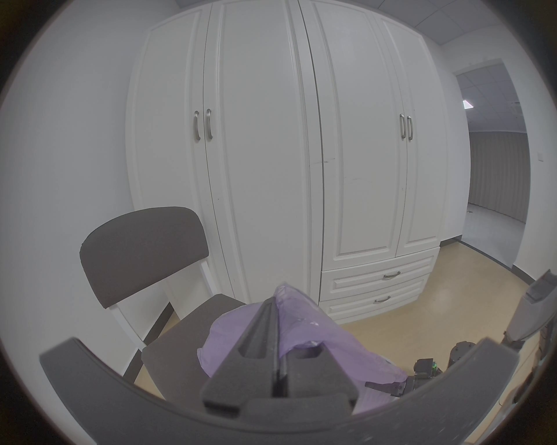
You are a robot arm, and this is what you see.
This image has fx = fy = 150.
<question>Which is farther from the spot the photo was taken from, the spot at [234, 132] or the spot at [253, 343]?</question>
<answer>The spot at [234, 132].</answer>
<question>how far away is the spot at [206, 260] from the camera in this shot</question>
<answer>581mm.</answer>
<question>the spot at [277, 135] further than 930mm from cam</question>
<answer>No.</answer>
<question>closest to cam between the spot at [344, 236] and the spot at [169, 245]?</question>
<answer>The spot at [169, 245].</answer>
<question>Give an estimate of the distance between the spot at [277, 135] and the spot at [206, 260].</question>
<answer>552mm.</answer>
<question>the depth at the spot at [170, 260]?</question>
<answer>384mm.</answer>
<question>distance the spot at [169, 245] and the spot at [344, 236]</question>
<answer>620mm.</answer>
